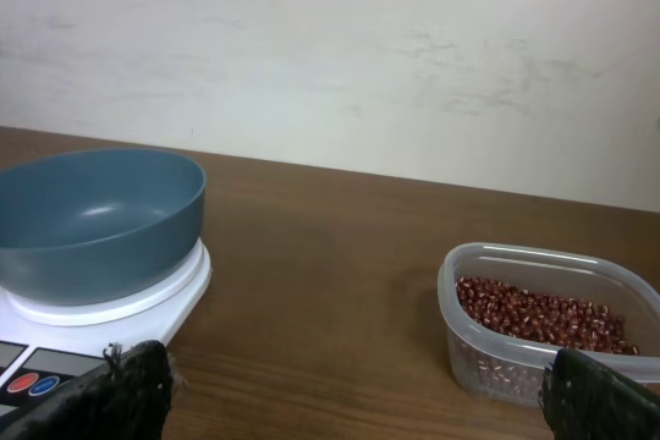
Relative to the end effector, the bowl seen at x=91, y=214 falls on the left.
The scale seen at x=42, y=341 has a depth from the camera of 0.271 m.
For the fingertips to be even with the bowl seen at x=91, y=214, the arm must advance 0.261 m.
In the photo, the scale seen at x=42, y=341 is found to the left of the gripper.
